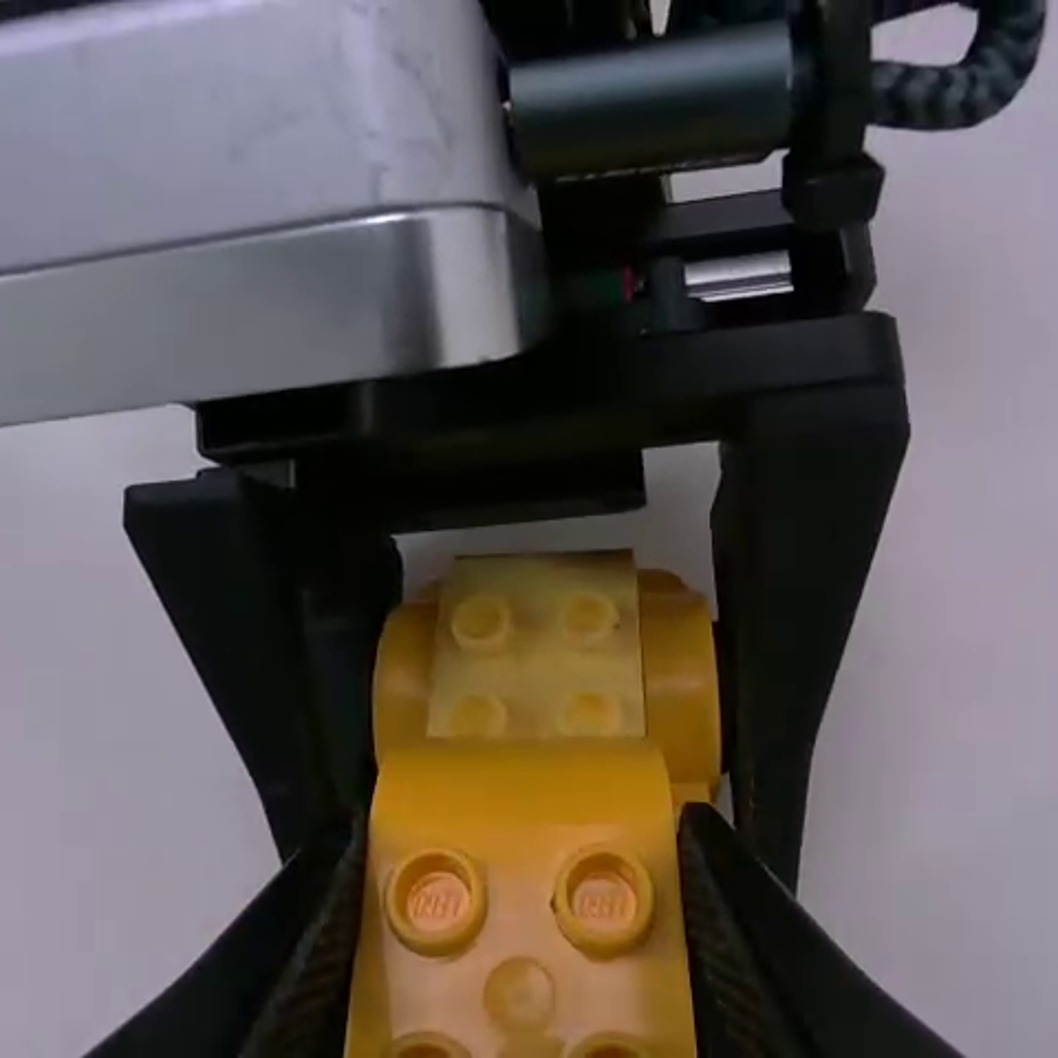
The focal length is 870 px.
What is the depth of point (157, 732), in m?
0.17
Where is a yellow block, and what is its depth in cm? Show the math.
Location: (521, 913)
Edges: (366, 898), (679, 898)
Apparent size = 679 - 366 = 313 px
Physical size ~ 3.0 cm
Depth = focal length * physical size / apparent size = 870 * 3.0 / 313 = 8.3 cm
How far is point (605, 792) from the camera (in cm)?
8.8
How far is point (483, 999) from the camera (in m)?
0.08
